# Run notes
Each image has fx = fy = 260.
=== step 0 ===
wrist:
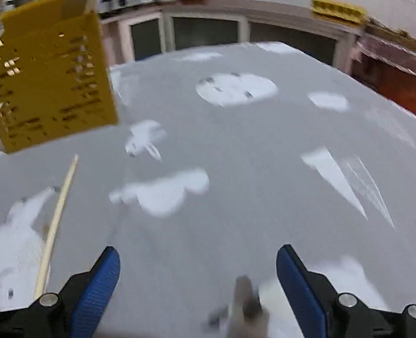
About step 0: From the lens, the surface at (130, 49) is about 1277 millimetres away.
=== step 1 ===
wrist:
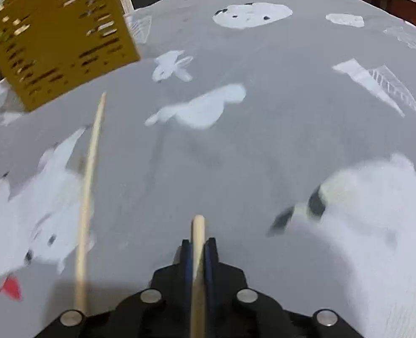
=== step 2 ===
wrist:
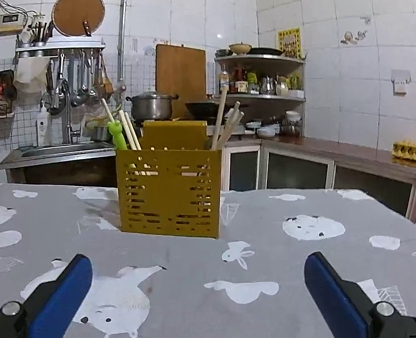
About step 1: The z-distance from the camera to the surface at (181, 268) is 95 millimetres.
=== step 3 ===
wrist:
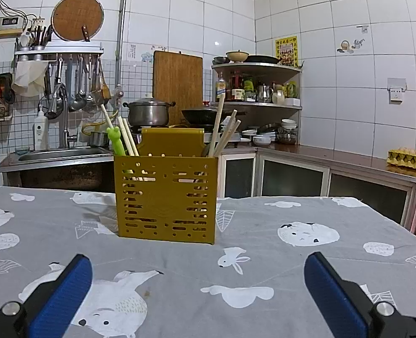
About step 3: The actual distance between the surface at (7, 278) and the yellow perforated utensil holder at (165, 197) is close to 249 millimetres.
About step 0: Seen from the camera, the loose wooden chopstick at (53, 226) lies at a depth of 168 millimetres.
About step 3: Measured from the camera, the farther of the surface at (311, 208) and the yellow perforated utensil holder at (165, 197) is the surface at (311, 208).
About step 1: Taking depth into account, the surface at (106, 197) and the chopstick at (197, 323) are 95 millimetres apart.
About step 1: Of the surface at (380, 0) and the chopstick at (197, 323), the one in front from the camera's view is the chopstick at (197, 323).
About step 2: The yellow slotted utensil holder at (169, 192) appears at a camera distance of 364 millimetres.
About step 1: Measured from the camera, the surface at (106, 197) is 155 millimetres away.
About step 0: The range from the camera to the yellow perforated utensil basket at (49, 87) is 223 millimetres.
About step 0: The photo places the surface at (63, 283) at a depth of 135 millimetres.
